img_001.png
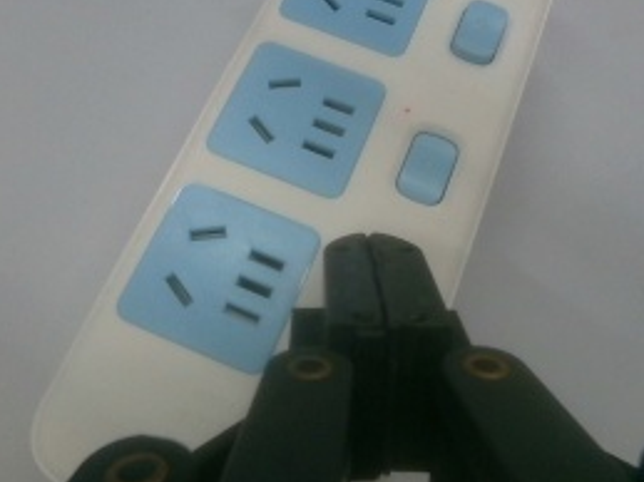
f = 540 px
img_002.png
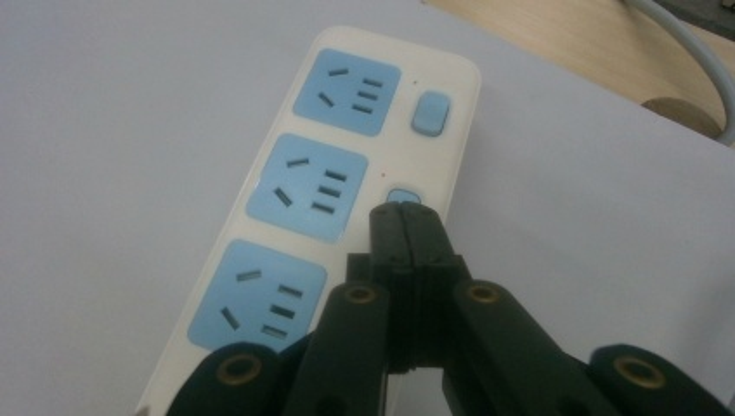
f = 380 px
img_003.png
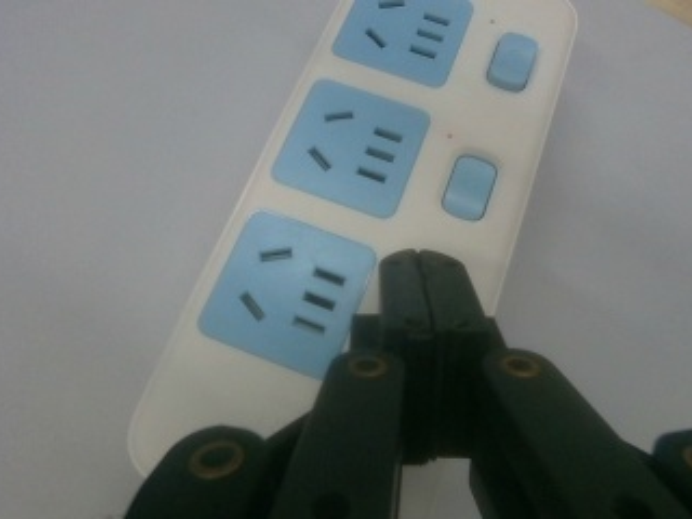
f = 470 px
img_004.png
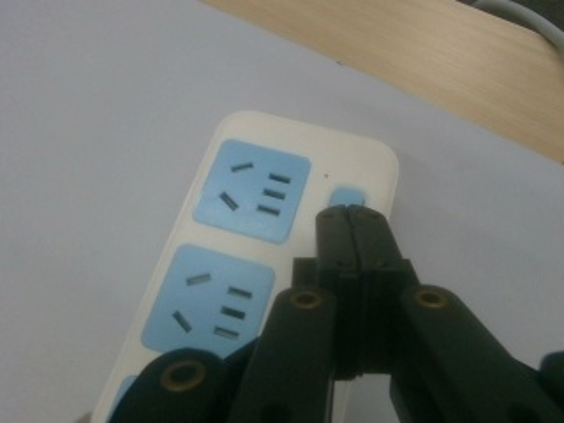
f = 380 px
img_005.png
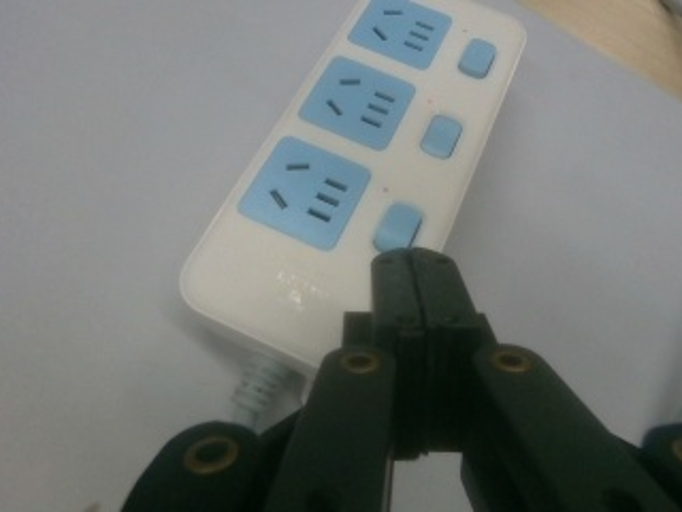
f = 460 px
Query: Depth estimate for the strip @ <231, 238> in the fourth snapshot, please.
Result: 5.2 inches
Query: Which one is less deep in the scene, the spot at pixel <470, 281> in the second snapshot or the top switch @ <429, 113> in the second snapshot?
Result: The spot at pixel <470, 281> in the second snapshot
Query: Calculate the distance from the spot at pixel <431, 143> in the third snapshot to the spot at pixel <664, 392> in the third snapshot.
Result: 4.0 inches
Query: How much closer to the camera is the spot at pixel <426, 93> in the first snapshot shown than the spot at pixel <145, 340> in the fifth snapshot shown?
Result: 1.1 inches
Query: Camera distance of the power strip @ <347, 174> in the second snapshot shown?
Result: 5.3 inches
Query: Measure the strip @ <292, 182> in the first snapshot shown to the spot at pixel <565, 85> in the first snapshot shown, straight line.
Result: 4.1 inches
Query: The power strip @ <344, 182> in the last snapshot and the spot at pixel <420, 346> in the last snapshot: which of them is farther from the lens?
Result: The power strip @ <344, 182> in the last snapshot
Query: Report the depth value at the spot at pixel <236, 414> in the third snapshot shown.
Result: 4.2 inches
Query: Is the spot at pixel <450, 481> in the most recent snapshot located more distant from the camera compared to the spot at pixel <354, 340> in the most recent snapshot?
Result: Yes
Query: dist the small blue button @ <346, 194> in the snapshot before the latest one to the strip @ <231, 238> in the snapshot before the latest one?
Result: 1.7 inches
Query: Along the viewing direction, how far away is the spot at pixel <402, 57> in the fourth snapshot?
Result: 8.7 inches
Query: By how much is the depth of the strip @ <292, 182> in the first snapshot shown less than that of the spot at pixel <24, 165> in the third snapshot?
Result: 1.4 inches
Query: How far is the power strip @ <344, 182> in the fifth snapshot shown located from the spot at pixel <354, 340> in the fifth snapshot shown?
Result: 3.2 inches
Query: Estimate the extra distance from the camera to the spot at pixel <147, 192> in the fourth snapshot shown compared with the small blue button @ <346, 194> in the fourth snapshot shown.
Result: 1.5 inches
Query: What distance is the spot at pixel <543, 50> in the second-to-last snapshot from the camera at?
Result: 8.6 inches
